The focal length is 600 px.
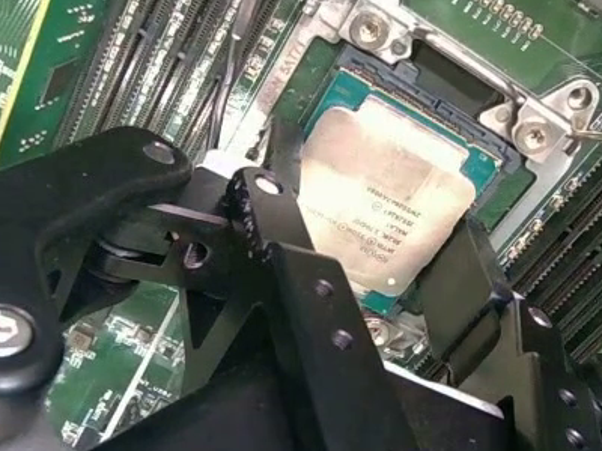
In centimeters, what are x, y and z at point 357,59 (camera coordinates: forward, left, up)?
(13.9, -1.3, 3.9)

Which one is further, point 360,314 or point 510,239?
point 510,239

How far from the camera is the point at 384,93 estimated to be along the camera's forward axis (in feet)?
0.461

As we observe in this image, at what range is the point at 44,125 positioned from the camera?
144mm

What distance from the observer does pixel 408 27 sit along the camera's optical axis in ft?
0.439

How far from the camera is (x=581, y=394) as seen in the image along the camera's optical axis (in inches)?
3.74

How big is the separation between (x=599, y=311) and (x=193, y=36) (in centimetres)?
13.3

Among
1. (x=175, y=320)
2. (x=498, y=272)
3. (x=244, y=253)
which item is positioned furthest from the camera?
(x=175, y=320)

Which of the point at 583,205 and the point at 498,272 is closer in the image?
the point at 498,272

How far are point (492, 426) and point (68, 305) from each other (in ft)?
0.222

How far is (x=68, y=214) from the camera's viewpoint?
8.2cm

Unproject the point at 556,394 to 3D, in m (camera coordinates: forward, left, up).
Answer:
(0.091, -0.040, -0.027)

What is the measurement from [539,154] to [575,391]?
6.7cm

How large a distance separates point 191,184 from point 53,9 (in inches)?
1.70

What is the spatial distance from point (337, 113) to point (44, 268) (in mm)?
77

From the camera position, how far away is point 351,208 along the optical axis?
0.469ft

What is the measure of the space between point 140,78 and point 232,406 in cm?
10.3

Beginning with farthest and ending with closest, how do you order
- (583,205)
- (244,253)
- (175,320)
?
(175,320)
(583,205)
(244,253)

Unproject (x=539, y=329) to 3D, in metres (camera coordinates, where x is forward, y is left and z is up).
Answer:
(0.114, -0.047, -0.020)

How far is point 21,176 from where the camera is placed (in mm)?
85

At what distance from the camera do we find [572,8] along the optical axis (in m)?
0.132

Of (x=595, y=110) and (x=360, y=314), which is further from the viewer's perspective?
(x=595, y=110)

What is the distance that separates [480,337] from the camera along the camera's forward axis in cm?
12.1
